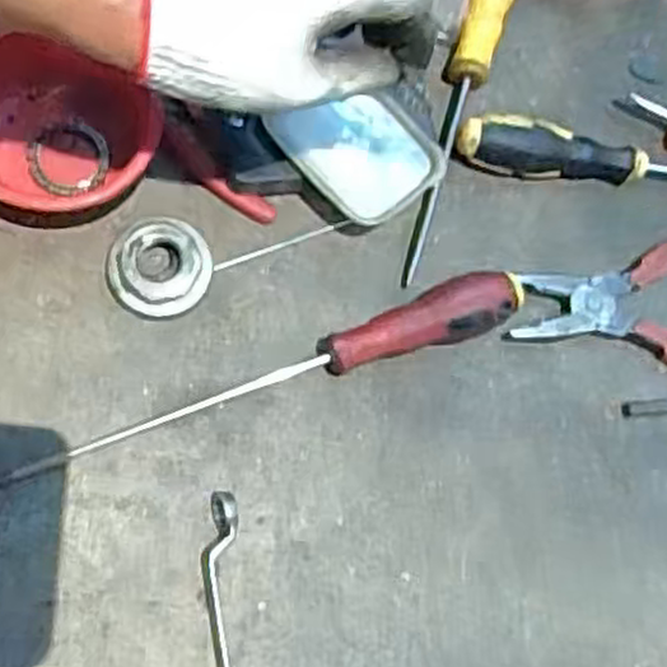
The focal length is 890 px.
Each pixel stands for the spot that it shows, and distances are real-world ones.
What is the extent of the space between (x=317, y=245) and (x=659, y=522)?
0.249 metres

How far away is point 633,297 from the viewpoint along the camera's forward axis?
0.553 metres

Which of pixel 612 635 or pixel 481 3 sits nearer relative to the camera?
pixel 612 635

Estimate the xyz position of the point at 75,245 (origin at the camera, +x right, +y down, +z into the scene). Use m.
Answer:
(-0.154, -0.053, 0.512)

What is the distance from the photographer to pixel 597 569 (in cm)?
52.1

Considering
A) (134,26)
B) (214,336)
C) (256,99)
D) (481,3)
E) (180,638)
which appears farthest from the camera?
(481,3)

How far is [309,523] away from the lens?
0.498m

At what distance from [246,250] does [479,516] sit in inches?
7.97

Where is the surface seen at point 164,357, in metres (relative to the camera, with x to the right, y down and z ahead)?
(-0.098, 0.014, 0.504)

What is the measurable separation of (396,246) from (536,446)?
0.460 ft

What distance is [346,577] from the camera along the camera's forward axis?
0.494 meters

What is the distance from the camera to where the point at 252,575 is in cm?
48.0

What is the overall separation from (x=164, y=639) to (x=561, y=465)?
9.61 inches

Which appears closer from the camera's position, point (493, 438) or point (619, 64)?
point (493, 438)

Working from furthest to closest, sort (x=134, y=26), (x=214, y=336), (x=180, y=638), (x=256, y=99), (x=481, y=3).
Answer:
(x=481, y=3) → (x=214, y=336) → (x=180, y=638) → (x=256, y=99) → (x=134, y=26)

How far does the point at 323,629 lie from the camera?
48.3 centimetres

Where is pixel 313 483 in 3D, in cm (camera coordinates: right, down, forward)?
(-1.3, 8.4, 50.4)

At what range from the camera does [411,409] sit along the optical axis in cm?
52.3

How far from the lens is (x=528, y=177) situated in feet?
1.873

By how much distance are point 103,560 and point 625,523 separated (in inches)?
11.53

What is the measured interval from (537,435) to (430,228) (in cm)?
13.5

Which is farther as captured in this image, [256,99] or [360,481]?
[360,481]

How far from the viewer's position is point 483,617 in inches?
19.80
